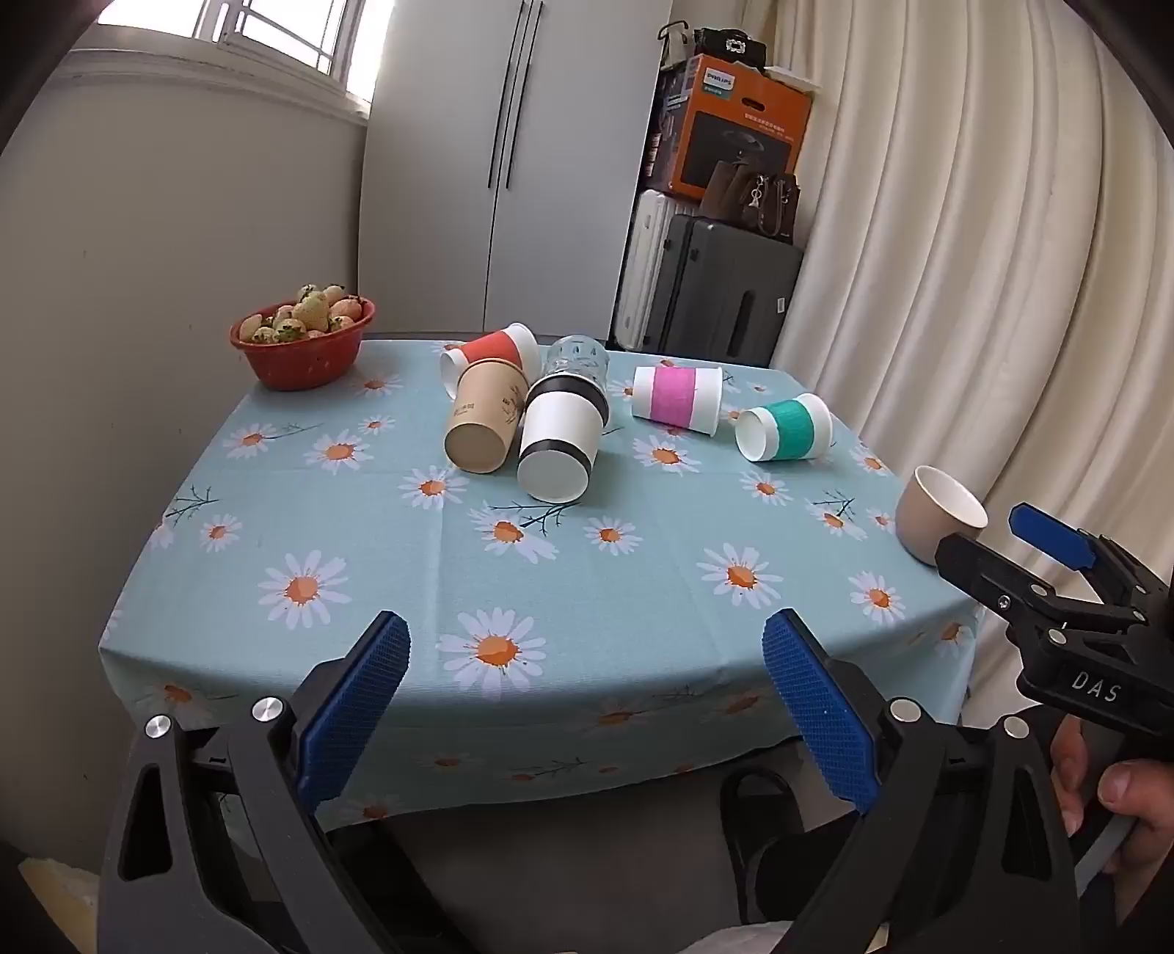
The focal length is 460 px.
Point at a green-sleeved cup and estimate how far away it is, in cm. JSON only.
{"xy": [784, 428], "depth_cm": 42.6}
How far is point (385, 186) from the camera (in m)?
1.217
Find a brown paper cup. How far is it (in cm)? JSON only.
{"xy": [491, 389], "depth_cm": 36.3}
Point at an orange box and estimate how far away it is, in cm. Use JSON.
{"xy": [719, 111], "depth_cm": 101.4}
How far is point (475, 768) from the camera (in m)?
0.289
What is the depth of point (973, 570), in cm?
12.3
